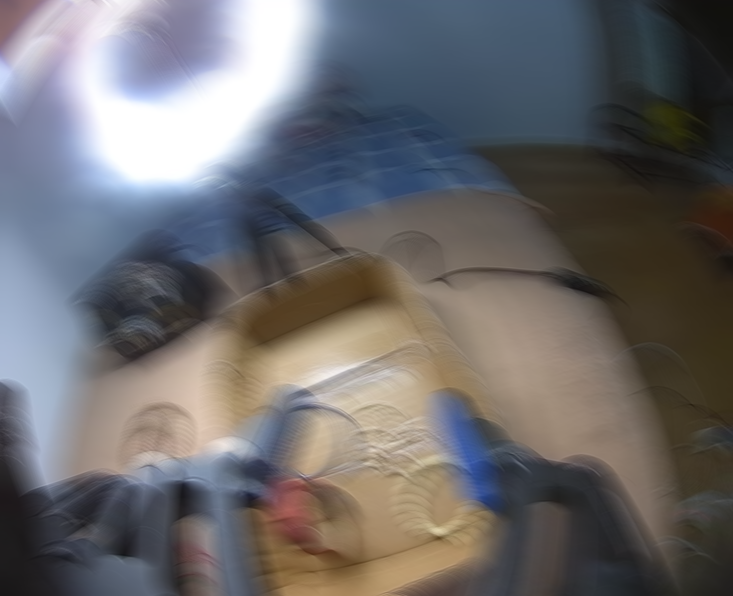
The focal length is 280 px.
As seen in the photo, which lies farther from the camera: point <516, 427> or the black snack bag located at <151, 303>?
the black snack bag located at <151, 303>
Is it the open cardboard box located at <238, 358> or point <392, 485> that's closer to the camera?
point <392, 485>
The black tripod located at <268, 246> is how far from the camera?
26.6 centimetres
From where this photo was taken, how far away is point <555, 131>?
114.5 centimetres
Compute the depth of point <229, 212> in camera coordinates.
65.6 centimetres
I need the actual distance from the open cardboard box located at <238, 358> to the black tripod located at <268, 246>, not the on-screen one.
11.5 centimetres
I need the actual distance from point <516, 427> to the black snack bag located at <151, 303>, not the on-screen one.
46.2 centimetres
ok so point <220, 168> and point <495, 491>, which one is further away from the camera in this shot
point <220, 168>
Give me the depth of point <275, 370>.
27.7 centimetres
